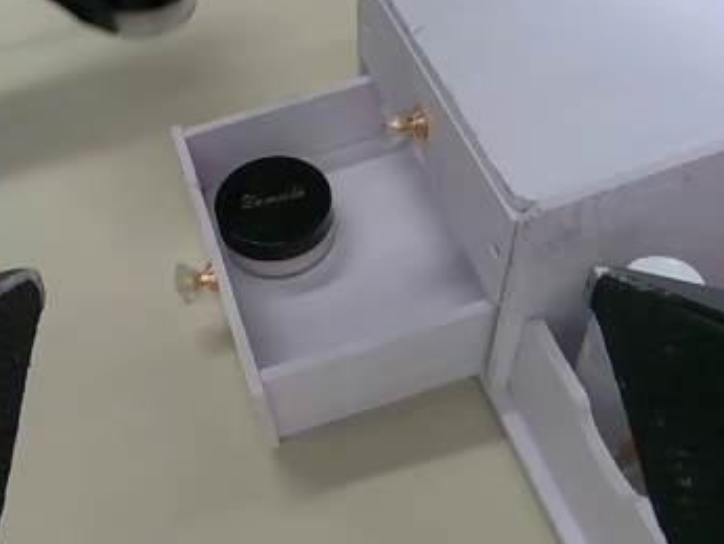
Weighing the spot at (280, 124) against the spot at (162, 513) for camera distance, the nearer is the spot at (162, 513).
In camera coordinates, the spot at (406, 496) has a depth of 0.331 m.
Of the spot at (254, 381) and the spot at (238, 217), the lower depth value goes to the spot at (254, 381).
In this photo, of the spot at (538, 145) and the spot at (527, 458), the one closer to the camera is the spot at (538, 145).
